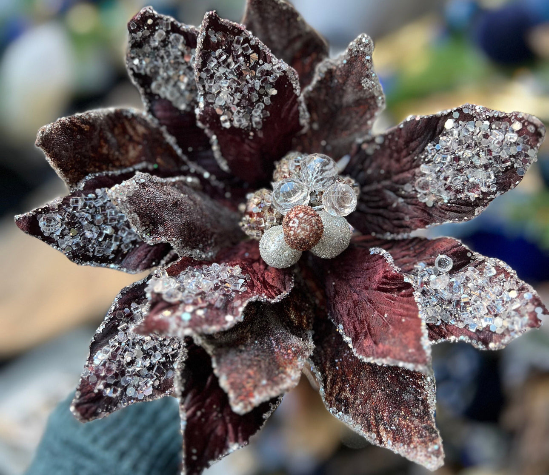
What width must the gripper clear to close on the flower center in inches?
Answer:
1.9 inches.
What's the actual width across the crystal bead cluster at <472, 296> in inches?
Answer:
1.2 inches.
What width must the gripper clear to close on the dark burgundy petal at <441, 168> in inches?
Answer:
1.9 inches.
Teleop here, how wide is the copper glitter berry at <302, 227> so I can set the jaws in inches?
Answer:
0.7 inches.
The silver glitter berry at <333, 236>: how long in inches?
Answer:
0.8 inches.
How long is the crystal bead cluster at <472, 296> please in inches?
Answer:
2.2 inches.
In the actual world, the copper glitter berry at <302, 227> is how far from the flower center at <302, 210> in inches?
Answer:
0.3 inches.
